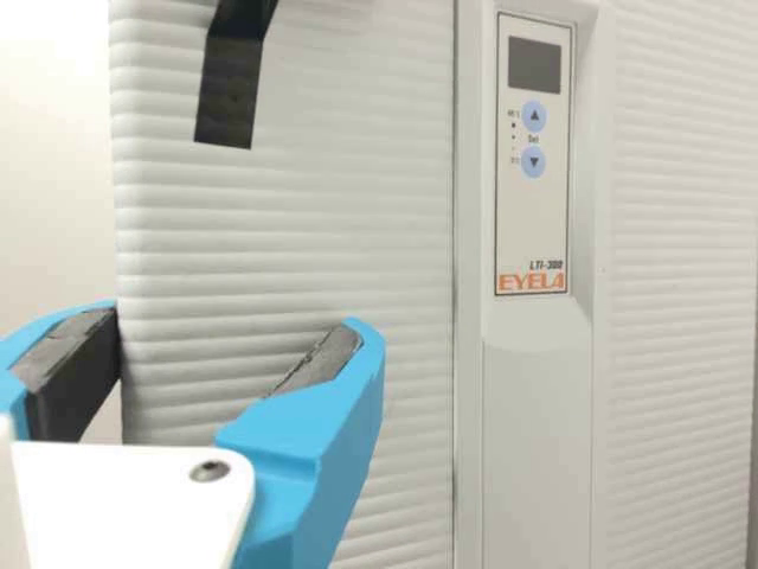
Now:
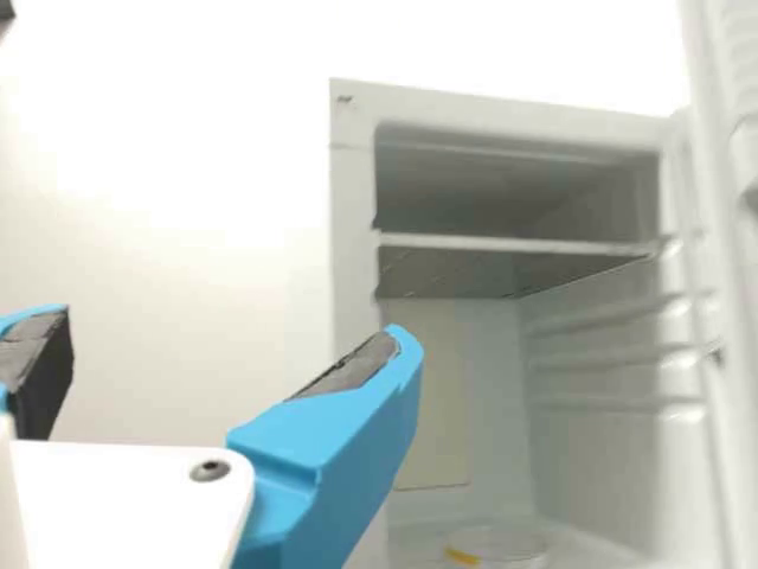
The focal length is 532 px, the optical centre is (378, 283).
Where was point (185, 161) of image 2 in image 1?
out of view
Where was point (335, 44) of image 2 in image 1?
out of view
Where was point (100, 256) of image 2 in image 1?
out of view
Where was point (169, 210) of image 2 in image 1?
out of view
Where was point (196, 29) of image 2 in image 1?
out of view
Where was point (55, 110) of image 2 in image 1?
out of view
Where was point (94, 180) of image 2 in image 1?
out of view
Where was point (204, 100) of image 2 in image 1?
out of view
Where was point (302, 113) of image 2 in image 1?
out of view
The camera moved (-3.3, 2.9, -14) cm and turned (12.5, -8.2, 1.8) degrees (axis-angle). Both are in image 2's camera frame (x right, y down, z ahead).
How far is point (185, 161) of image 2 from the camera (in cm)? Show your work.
Same point in image 1: out of view, so can't triangulate
Estimated depth ≈ 41.2 cm
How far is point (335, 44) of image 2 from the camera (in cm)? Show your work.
Same point in image 1: out of view, so can't triangulate
Estimated depth ≈ 44.8 cm
